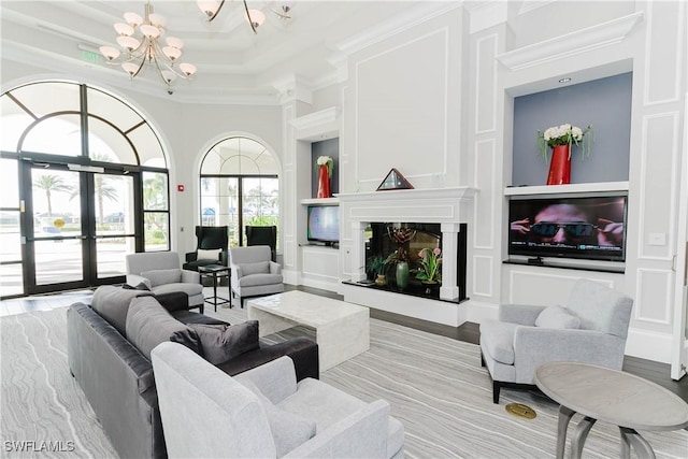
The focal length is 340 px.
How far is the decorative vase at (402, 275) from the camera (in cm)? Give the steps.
Edges: (402, 261), (402, 290)
Real size ~ 39.3 cm
Size in the image = 290 - 261 = 29 px
Depth = focal length * real size / size in the image = 340 * 39.3 / 29 = 460.8 cm
